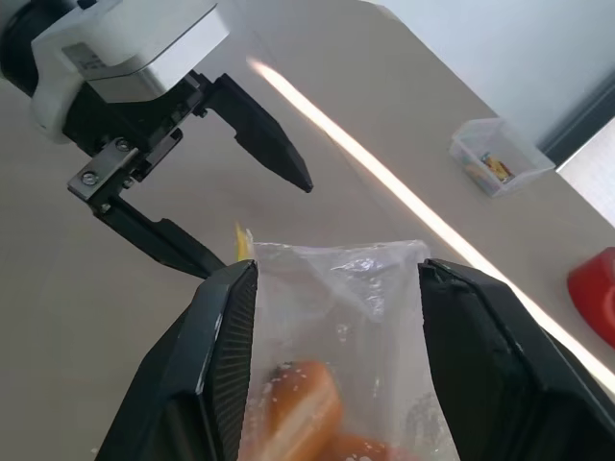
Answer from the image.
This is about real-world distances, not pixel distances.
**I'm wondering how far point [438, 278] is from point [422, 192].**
about 36 centimeters

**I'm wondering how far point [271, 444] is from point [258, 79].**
about 39 centimeters

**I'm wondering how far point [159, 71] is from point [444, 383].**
about 12 centimeters

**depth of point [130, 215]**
about 19 centimeters

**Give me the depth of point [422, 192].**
about 43 centimeters

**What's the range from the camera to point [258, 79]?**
about 45 centimeters

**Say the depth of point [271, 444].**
about 20 centimeters

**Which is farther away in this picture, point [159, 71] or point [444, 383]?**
point [159, 71]

